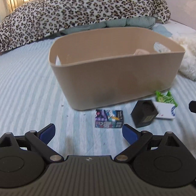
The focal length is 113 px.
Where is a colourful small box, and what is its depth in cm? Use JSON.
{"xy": [109, 118], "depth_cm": 18.8}
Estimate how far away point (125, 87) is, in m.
0.195
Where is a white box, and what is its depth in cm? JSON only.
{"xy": [165, 111], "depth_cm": 19.1}
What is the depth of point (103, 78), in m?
0.170
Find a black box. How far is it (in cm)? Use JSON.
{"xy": [144, 113], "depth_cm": 16.6}
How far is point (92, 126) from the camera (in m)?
0.207
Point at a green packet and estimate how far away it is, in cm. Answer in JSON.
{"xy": [165, 98], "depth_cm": 21.0}
